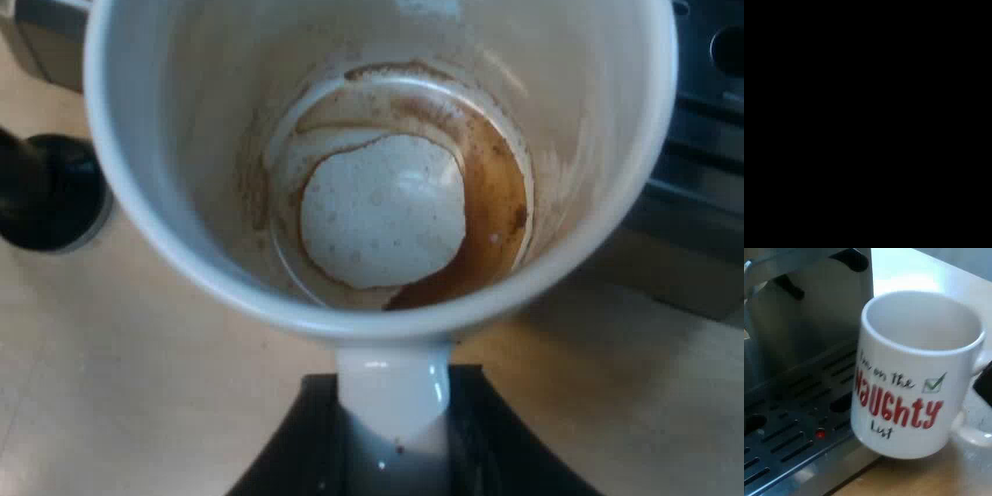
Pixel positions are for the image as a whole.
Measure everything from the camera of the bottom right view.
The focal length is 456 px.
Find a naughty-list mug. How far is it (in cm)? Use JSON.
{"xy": [904, 387], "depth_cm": 29.2}
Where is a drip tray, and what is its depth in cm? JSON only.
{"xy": [775, 441], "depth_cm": 41.0}
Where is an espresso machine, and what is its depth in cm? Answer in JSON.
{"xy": [798, 335], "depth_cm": 46.0}
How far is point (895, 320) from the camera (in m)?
0.338
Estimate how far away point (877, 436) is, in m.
0.335
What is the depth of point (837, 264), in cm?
44.2
